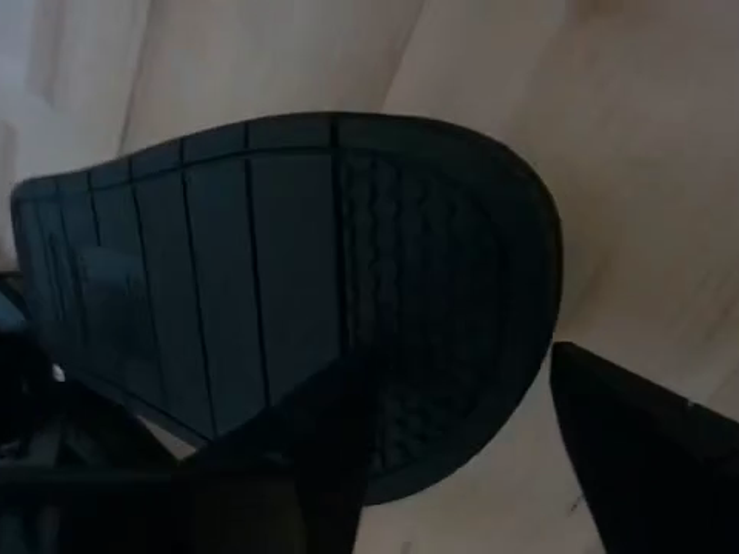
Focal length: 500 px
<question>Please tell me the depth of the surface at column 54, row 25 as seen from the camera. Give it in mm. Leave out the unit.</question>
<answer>285</answer>
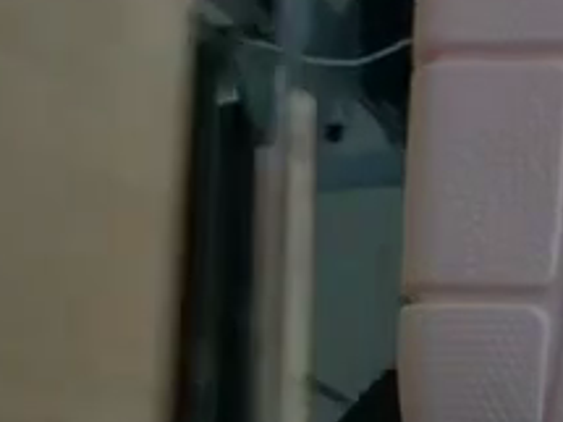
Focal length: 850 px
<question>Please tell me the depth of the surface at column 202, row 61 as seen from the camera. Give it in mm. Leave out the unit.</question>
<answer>539</answer>
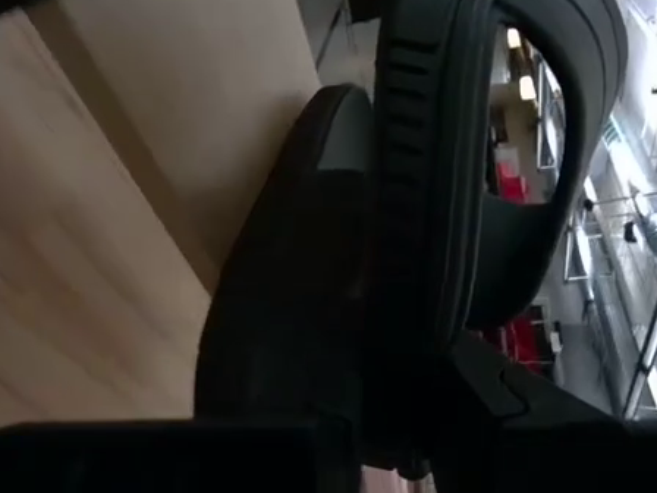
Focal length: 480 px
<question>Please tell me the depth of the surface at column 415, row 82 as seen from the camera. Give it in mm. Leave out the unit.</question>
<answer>81</answer>
